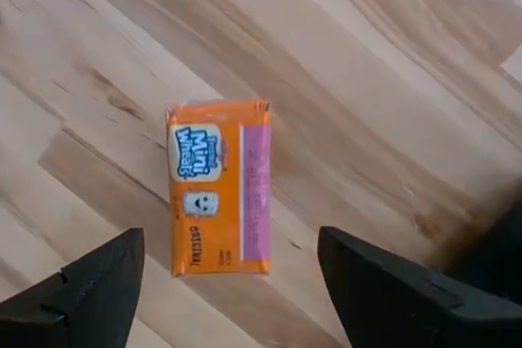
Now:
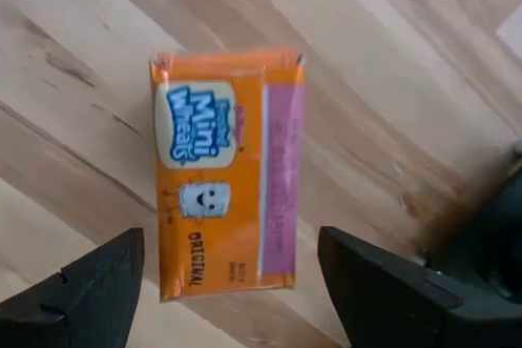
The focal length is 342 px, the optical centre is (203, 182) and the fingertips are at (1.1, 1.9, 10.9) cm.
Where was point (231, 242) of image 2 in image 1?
[220, 234]
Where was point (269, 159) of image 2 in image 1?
[245, 176]
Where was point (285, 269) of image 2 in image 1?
[261, 258]
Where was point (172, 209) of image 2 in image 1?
[179, 210]
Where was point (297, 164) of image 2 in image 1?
[268, 181]
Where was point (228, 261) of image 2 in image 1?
[218, 248]
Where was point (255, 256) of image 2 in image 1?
[238, 246]
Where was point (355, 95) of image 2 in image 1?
[364, 126]
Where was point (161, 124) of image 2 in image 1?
[172, 152]
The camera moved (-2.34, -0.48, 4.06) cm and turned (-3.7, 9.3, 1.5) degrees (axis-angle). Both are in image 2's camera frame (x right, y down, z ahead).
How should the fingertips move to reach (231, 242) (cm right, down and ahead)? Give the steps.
In image 1: (220, 234)
Lens distortion: small
Corrected for the turn = (220, 234) rotated by (3.7, -9.3, -1.5) degrees = (165, 212)
Shift in x = 165 - 231 = -66 px
Pixels from centre = 165 - 203 = -38 px
Depth = (focal length · move right - pixels from centre · move ahead) / shift = (342 · (-2.34) - (-38) · 4.06) / (-66) = (-800.28 - (-154.28)) / (-66) = -646 / (-66) = 9.8 cm
Right of the camera = (x - centre x) · depth / focal length = (231 - 203) · 9.8 / 342 = 0.8 cm
Down from the camera = (y - centre y) · depth / focal length = (242 - 182) · 9.8 / 342 = 1.7 cm
Offset = (right, down, depth) - fingertips = (0.8, 1.7, 9.8) - (1.1, 1.9, 10.9) = (-0.3, -0.2, -1.1) cm
Is that point where the fingertips would close? yes
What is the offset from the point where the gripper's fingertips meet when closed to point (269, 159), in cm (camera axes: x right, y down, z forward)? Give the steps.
In image 1: (245, 176)
Lens distortion: small
Corrected for the turn = (245, 176) rotated by (3.7, -9.3, -1.5) degrees = (189, 154)
Shift in x = 189 - 269 = -80 px
Pixels from centre = 189 - 203 = -14 px
Depth = (focal length · move right - pixels from centre · move ahead) / shift = (342 · (-2.34) - (-14) · 4.06) / (-80) = (-800.28 - (-56.84)) / (-80) = -743.44 / (-80) = 9.3 cm
Right of the camera = (x - centre x) · depth / focal length = (269 - 203) · 9.3 / 342 = 1.8 cm
Down from the camera = (y - centre y) · depth / focal length = (159 - 182) · 9.3 / 342 = -0.6 cm
Offset = (right, down, depth) - fingertips = (1.8, -0.6, 9.3) - (1.1, 1.9, 10.9) = (0.7, -2.5, -1.6) cm
Is that point where the fingertips would close? no
